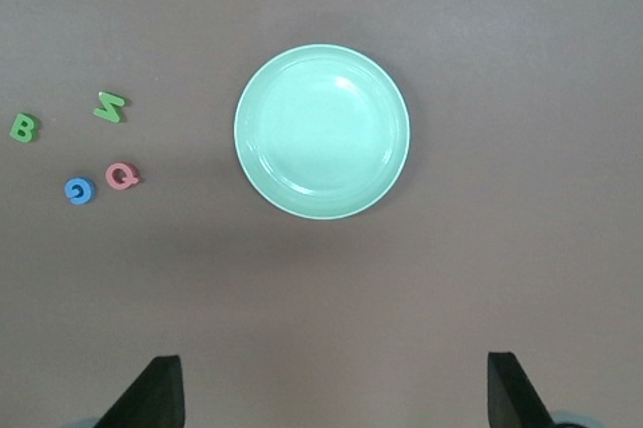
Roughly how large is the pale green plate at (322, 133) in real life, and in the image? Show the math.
True size ~ 19.9 cm
Edge pixels: (234, 132), (411, 132)
Size in the image = 411 - 234 = 177 px
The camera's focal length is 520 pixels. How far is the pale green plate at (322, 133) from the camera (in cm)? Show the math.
Depth = focal length * true size / size in the image = 520 * 19.9 / 177 = 58.5 cm
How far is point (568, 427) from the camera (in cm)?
10.5
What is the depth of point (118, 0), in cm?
58.5
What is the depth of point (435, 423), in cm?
67.0
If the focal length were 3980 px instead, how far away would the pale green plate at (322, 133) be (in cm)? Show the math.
Depth = focal length * true size / size in the image = 3980 * 19.9 / 177 = 447.5 cm
